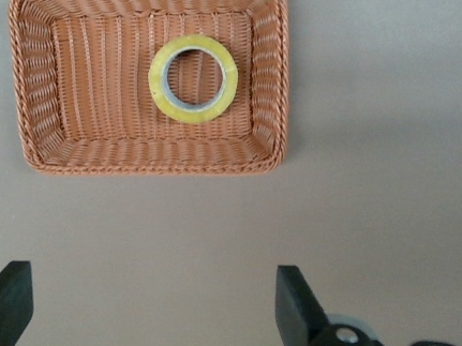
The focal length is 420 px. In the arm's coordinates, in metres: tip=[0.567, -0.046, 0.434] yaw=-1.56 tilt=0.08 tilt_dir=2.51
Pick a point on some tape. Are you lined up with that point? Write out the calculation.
Tape: at (185, 113)
Spot straight below the gripper: (188, 129)
Gap right in the picture ≈ -0.002 m
Gap up in the picture ≈ 0.029 m
Picture right, in the arm's axes = (cos(yaw), sin(yaw)) = (cos(-1.56), sin(-1.56)) = (0.011, -1.000)
Picture up, in the arm's axes = (-sin(yaw), cos(yaw)) = (1.000, 0.011)
Move = gap right * picture right + gap up * picture up = -0.002 * (0.011, -1.000) + 0.029 * (1.000, 0.011) = (0.029, 0.002) m
Goal = tip + move = (0.567, -0.046) + (0.029, 0.002) = (0.596, -0.044) m
Distance to move = sqrt(0.029^2 + 0.002^2) = 0.029 m
Lined up (within 0.02 m)? 0.029 >= 0.02, so no
